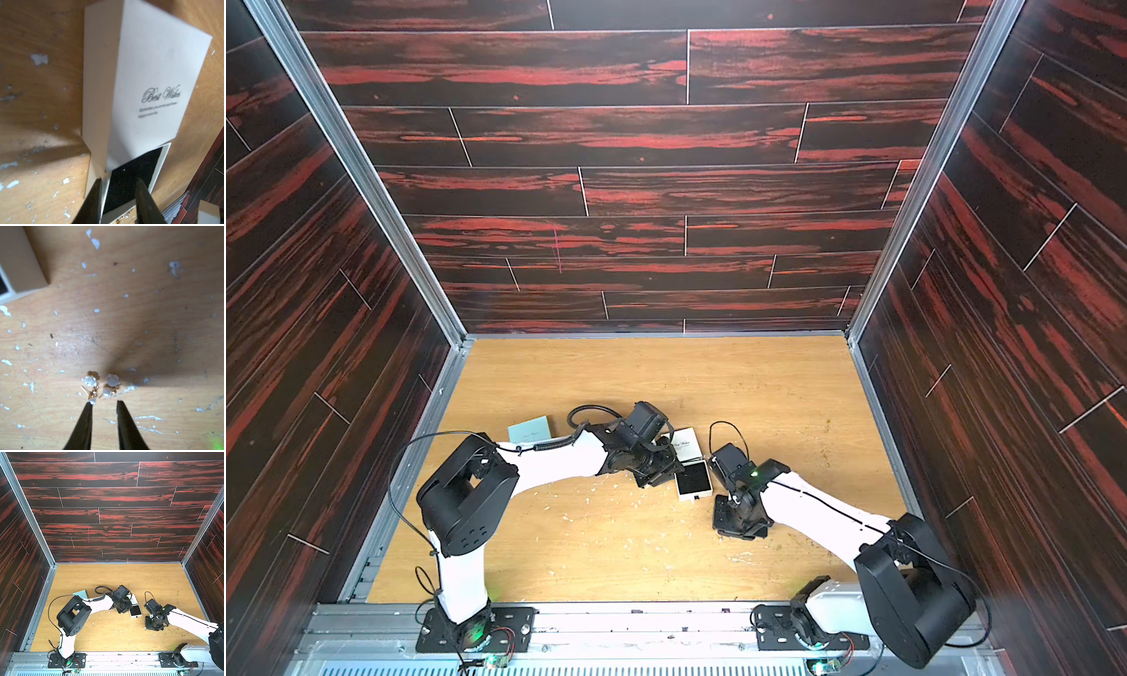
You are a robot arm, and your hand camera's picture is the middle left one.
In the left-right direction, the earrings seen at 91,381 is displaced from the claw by 9 mm to the left.
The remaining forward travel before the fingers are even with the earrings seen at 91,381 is 18 mm.
